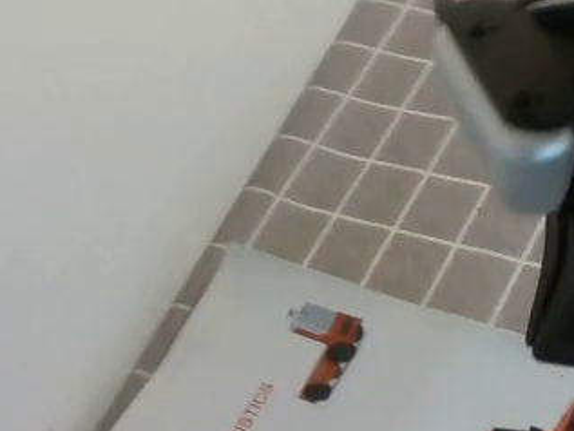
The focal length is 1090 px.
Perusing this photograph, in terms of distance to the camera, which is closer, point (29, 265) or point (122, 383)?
point (29, 265)

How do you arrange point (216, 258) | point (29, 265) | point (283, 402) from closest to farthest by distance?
point (29, 265), point (283, 402), point (216, 258)

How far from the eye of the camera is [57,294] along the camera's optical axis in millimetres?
542

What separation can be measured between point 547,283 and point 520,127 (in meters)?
0.12

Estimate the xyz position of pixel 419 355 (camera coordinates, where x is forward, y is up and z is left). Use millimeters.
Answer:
(589, -76, -72)

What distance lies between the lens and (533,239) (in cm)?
63.3

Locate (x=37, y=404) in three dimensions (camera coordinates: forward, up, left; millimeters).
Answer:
(547, -96, 126)

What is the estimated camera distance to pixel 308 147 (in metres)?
0.73

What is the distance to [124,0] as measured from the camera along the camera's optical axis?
54.1 centimetres

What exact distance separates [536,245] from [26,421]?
300 mm

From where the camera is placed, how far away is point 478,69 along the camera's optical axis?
356 millimetres

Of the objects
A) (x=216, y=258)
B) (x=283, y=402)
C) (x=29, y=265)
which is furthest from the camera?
(x=216, y=258)

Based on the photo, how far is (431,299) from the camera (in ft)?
2.02

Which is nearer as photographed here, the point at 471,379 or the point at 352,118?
the point at 471,379

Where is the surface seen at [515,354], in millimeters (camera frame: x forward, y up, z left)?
(575, -73, -120)

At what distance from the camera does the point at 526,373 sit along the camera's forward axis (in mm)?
564

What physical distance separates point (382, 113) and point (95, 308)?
25.8 centimetres

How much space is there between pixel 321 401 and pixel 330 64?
29.0 cm

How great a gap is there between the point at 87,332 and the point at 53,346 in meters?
0.03

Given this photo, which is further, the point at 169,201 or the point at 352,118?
the point at 352,118

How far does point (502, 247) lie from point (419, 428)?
13.1 centimetres

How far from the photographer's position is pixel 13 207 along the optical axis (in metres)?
0.50

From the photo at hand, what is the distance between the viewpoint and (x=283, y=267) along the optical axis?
65.8 cm
